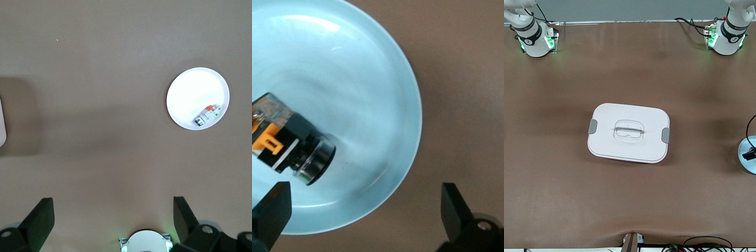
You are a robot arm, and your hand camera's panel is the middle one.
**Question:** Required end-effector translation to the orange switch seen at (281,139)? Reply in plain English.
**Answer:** Your fingertips get to the orange switch seen at (281,139) if you move the hand 0.056 metres to the left, 0.035 metres up and 0.007 metres forward.

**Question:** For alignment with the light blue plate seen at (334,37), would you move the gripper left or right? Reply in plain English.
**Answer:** With respect to the fingers, the light blue plate seen at (334,37) is located on the left.

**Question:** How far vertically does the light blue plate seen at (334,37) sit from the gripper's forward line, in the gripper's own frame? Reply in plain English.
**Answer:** The up/down offset of the light blue plate seen at (334,37) from the tool axis, in the end effector's frame, is 0.105 metres up.

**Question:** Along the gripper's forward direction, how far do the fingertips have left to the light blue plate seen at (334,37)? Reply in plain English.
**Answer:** The approach depth from the fingertips to the light blue plate seen at (334,37) is about 0.029 metres.

